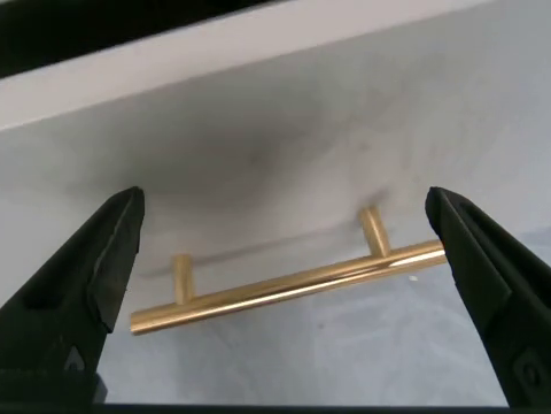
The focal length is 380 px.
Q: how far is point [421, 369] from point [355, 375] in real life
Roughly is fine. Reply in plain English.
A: About 0.10 metres apart.
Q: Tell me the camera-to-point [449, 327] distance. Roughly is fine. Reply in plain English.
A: Around 0.60 metres.
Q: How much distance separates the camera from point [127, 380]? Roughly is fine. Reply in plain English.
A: Looks like 0.62 metres.
